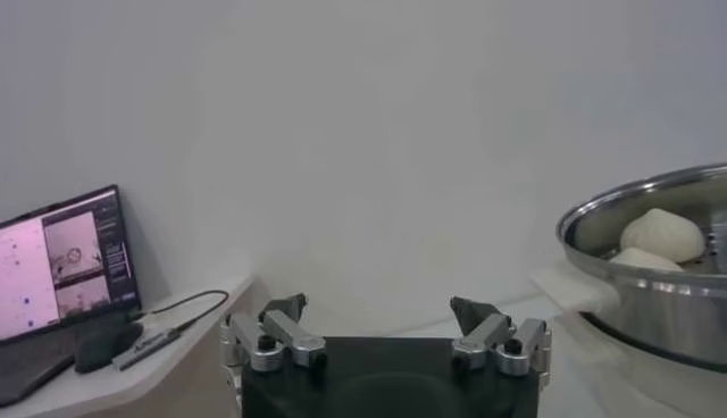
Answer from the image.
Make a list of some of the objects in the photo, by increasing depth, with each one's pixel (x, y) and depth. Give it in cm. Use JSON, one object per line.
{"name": "metal steamer pot", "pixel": [682, 318], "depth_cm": 26.6}
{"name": "white steamed bun", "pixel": [634, 257], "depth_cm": 35.5}
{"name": "white steamed bun", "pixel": [659, 232], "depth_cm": 41.6}
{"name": "black computer mouse", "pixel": [97, 351], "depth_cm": 50.1}
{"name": "laptop", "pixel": [67, 277], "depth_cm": 74.1}

